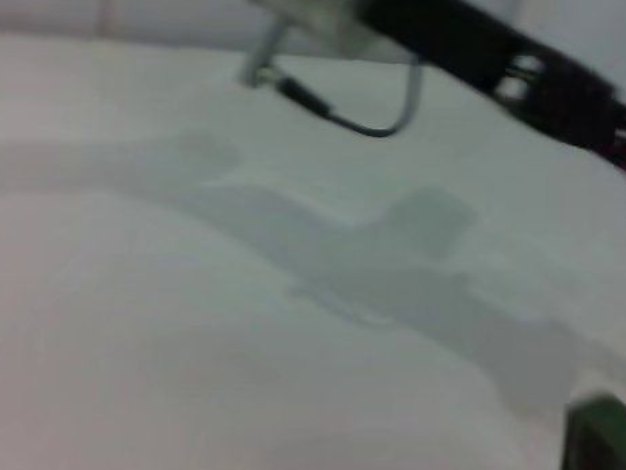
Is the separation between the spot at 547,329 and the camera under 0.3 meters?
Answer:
No
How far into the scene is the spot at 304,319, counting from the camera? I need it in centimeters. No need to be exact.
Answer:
44 centimeters
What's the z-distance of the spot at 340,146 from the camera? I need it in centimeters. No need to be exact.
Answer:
59 centimeters
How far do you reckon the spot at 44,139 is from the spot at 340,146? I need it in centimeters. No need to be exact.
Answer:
20 centimeters
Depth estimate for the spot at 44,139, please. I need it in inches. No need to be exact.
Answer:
21 inches
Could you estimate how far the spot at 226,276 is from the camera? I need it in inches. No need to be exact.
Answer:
18 inches
